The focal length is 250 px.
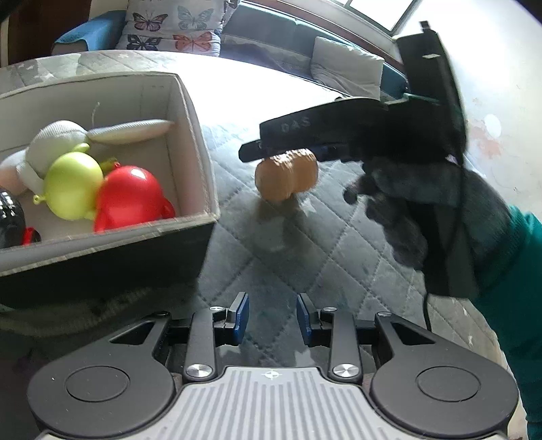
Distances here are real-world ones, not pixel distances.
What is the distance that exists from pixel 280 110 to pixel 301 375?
0.382 metres

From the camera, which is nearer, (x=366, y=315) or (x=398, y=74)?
(x=366, y=315)

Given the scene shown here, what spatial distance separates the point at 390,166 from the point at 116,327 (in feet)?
0.679

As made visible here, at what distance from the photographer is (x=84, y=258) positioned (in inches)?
3.50

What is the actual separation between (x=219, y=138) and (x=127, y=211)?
0.552 ft

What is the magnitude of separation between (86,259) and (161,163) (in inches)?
5.97

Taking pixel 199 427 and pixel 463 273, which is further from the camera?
pixel 463 273

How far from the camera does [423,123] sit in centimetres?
11.8

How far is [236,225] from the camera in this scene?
214 mm

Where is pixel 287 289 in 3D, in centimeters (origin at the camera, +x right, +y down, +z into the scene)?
(1.1, 4.2, 20.1)

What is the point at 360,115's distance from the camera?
0.132 meters

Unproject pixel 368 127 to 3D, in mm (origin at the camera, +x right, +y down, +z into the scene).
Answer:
(58, -68, 136)

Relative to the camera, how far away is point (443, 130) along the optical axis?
10.9 cm

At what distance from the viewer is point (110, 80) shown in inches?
6.55

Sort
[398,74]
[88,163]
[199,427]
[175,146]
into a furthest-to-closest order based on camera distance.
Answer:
[398,74] → [175,146] → [88,163] → [199,427]

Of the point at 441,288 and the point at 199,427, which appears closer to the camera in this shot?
the point at 199,427

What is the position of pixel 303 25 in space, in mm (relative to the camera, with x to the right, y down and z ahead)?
(210, -1495, 1290)

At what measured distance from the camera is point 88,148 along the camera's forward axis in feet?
0.483

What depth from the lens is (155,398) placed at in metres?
0.046

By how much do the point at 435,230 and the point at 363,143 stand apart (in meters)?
0.076

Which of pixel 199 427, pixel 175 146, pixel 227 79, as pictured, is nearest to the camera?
pixel 199 427

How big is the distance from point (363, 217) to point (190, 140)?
0.217 metres

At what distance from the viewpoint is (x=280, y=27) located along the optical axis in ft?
4.188
